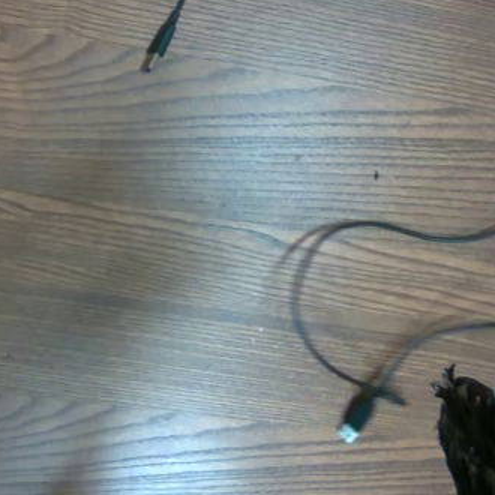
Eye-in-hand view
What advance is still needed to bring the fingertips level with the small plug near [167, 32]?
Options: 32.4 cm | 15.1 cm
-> 32.4 cm
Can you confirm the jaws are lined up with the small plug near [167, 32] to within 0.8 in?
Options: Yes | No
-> No
